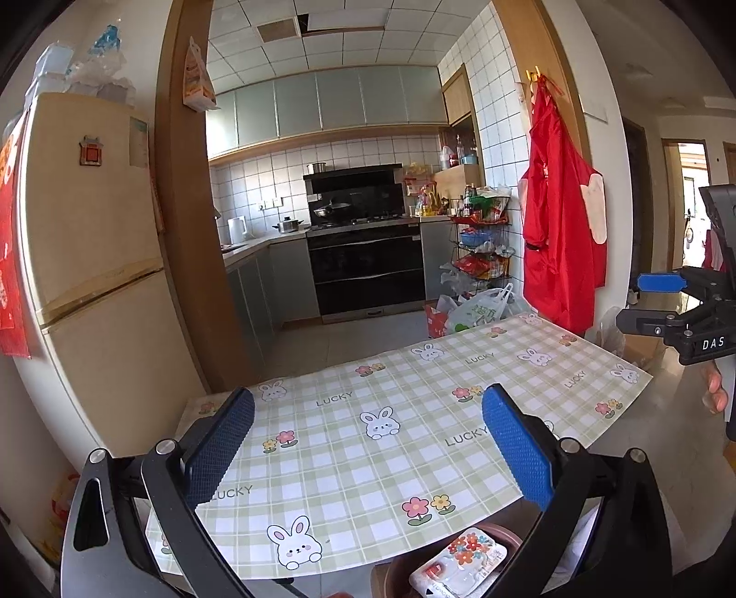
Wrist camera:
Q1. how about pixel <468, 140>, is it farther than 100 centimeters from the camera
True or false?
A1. True

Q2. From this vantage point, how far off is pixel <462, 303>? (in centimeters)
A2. ~183.9 centimeters

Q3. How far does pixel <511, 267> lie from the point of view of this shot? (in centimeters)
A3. ~170.0 centimeters

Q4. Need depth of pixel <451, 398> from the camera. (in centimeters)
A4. ~60.8 centimeters

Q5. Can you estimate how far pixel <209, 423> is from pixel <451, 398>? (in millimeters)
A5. ~605 millimeters

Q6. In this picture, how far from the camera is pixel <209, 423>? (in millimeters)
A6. ~84 millimeters

